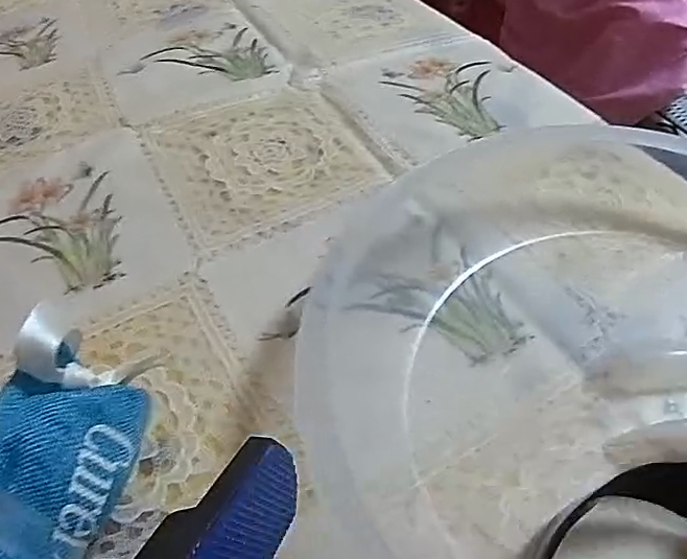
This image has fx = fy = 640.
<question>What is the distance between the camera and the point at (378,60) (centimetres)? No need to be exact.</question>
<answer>Roughly 33 cm.</answer>
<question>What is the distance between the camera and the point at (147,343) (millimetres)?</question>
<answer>Around 209 mm.</answer>
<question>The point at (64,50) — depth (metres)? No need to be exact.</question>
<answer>The depth is 0.35 m.</answer>
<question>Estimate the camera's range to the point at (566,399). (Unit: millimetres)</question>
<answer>188 mm, roughly.</answer>
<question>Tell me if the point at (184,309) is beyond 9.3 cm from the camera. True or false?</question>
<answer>True</answer>
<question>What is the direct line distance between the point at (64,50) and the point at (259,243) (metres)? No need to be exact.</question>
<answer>0.22 m</answer>
